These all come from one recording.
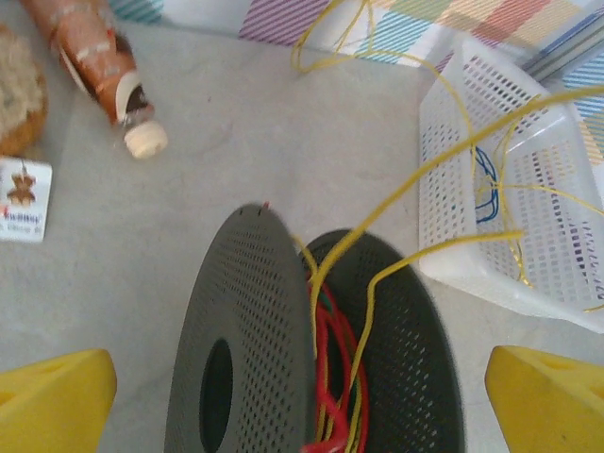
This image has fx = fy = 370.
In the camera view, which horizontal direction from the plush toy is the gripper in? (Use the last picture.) right
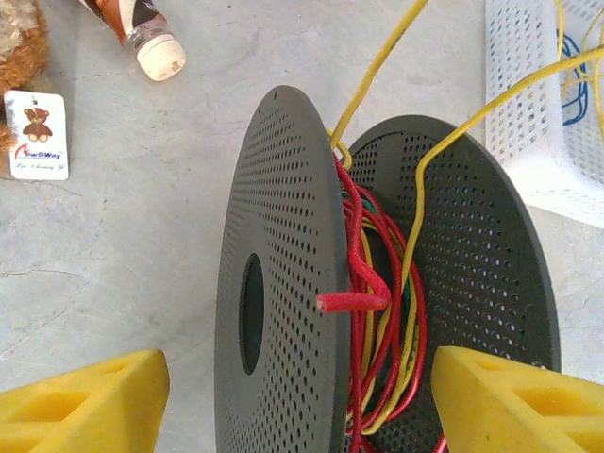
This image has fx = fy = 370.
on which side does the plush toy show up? left
